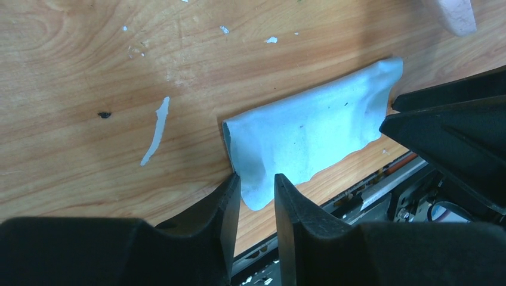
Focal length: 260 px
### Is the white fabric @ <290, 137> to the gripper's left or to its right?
right

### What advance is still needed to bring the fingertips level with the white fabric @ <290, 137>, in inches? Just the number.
1.0

